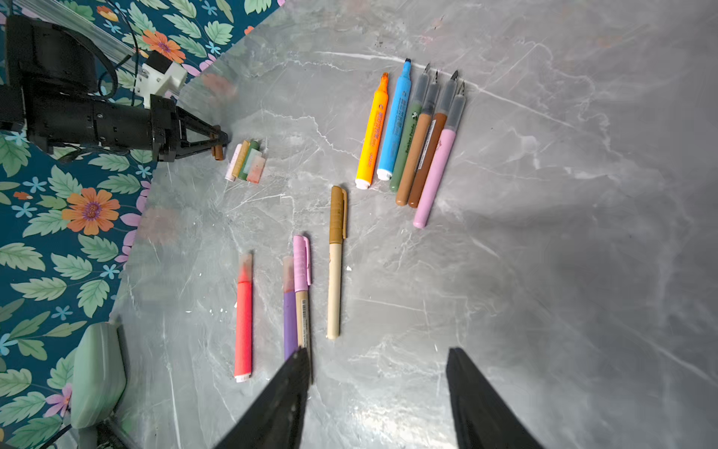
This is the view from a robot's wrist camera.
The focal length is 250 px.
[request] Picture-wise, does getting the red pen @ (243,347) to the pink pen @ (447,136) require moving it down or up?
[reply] up
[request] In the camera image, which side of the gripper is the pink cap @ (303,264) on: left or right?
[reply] left
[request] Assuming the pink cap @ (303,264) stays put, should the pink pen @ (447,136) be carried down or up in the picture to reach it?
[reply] down
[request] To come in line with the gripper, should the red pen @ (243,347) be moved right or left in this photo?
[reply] right
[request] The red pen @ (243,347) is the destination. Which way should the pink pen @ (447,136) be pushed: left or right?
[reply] left
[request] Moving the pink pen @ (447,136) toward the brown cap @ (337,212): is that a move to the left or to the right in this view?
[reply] left
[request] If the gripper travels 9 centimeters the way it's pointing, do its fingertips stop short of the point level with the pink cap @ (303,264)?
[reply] Yes.
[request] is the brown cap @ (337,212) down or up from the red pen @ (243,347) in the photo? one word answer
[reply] up
